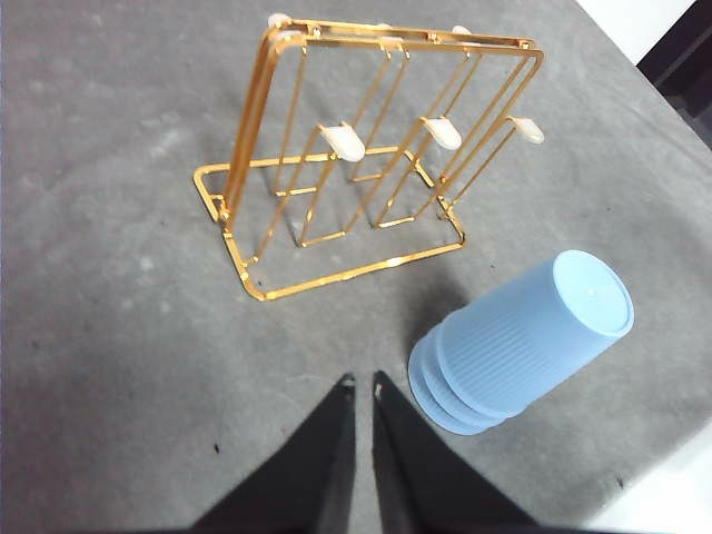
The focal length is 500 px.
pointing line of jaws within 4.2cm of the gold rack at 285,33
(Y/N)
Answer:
N
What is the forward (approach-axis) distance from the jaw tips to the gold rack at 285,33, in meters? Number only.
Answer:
0.196
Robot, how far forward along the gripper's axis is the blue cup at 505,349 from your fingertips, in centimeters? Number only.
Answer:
15.2
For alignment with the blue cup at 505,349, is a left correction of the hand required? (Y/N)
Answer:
N
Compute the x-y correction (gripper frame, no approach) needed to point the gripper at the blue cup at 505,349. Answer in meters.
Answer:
0.081 right, then 0.076 down
